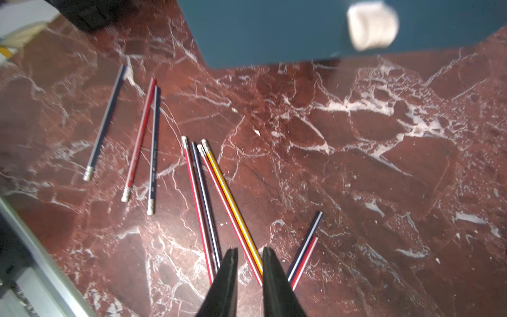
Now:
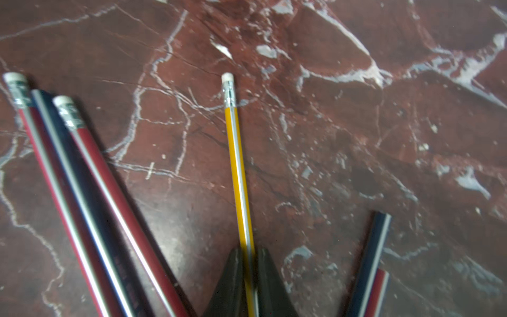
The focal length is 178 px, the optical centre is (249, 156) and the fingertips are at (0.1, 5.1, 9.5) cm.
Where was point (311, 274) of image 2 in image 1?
[283, 232]
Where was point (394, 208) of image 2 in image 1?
[328, 211]
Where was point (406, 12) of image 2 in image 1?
[346, 120]
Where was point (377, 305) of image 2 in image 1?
[310, 251]
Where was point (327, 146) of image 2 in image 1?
[297, 177]
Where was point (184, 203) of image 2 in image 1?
[233, 191]
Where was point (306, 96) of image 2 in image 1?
[290, 154]
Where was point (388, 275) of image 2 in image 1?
[317, 239]
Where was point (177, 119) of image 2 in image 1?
[235, 158]
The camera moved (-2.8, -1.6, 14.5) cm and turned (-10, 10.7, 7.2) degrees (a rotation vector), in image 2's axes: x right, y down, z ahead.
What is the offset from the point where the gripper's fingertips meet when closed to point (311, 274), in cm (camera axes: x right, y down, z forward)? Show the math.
Match in image 1: (283, 232)
Lens distortion: small
Corrected for the turn = (283, 232) rotated by (10, -10.7, -7.2) degrees = (255, 194)
Disparity in y = 194 - 274 = -80 px
Pixels from centre = 194 - 156 = 38 px
Depth = (focal length * move down - pixels from centre * move ahead) / disparity = (178 * (-1.6) - 38 * 14.5) / (-80) = (-284.8 - 551) / (-80) = -835.8 / (-80) = 10.4 cm
Right of the camera ~ 3.7 cm
Down from the camera ~ 6.4 cm
From the fingertips = (right, down, depth) - fingertips = (3.7, 6.4, 10.4) - (0.1, 5.1, 9.5) = (3.6, 1.3, 0.9) cm
Would closing now pinch that exact spot? maybe
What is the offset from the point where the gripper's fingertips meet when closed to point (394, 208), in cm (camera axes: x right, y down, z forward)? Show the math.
Match in image 1: (328, 211)
Lens distortion: small
Corrected for the turn = (328, 211) rotated by (10, -10.7, -7.2) degrees = (293, 169)
Disparity in x = 293 - 394 = -101 px
Pixels from centre = 293 - 249 = 44 px
Depth = (focal length * move right - pixels from centre * move ahead) / disparity = (178 * (-2.8) - 44 * 14.5) / (-101) = (-498.4 - 638) / (-101) = -1136.4 / (-101) = 11.3 cm
Right of the camera ~ 9.2 cm
Down from the camera ~ 3.1 cm
From the fingertips = (right, down, depth) - fingertips = (9.2, 3.1, 11.3) - (0.1, 5.1, 9.5) = (9.1, -2.0, 1.8) cm
Would closing now pinch that exact spot? no
